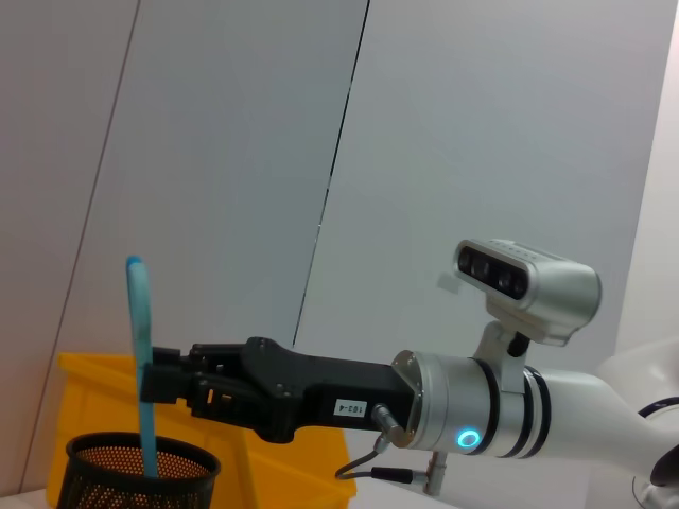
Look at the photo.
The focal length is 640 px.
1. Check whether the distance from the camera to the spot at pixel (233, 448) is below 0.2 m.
No.
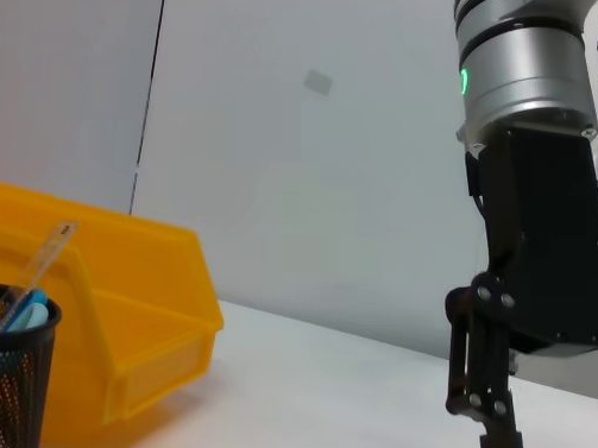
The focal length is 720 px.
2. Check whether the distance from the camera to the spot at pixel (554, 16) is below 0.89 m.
Yes.
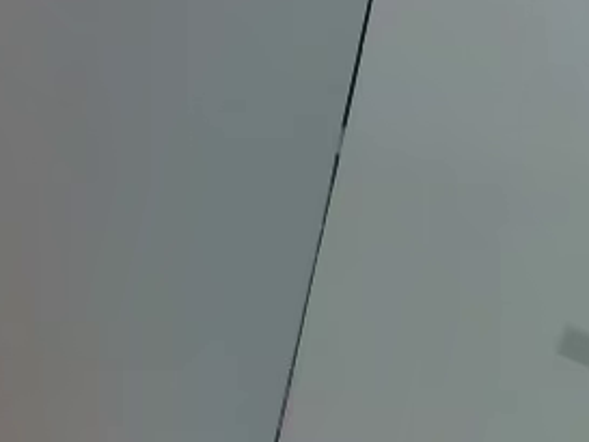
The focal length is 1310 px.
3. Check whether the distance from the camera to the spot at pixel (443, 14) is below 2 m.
Yes.
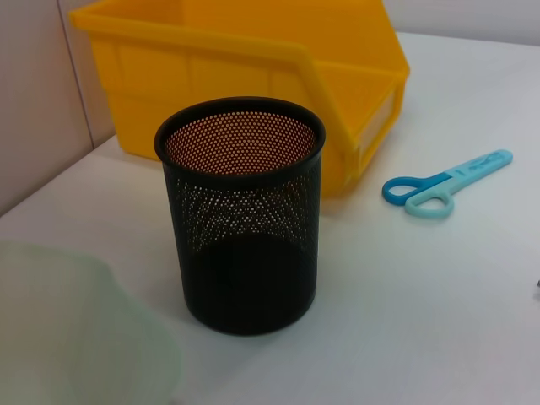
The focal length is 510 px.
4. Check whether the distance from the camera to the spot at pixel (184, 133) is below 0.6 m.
Yes.
